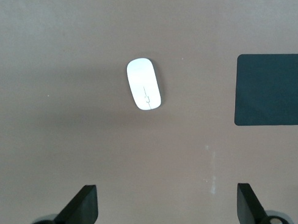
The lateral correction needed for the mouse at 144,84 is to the left.
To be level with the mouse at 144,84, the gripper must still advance 13.6 in.
